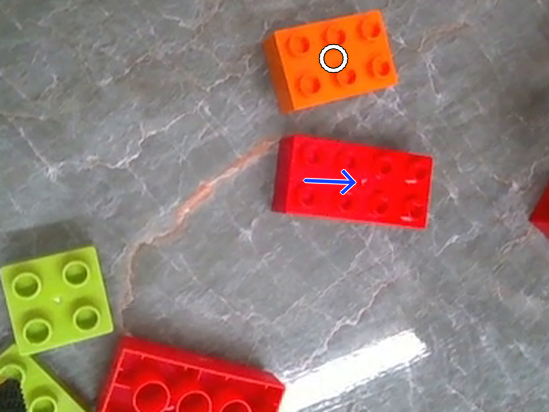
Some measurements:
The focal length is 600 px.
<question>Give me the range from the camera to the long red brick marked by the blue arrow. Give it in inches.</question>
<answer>9.7</answer>
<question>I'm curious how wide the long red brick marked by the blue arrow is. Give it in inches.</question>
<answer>1.3</answer>
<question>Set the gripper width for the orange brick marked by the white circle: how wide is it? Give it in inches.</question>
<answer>1.3</answer>
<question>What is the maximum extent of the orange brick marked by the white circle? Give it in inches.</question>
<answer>2.0</answer>
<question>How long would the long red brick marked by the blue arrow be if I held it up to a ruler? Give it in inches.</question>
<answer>2.6</answer>
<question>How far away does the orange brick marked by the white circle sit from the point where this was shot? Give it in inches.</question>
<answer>9.5</answer>
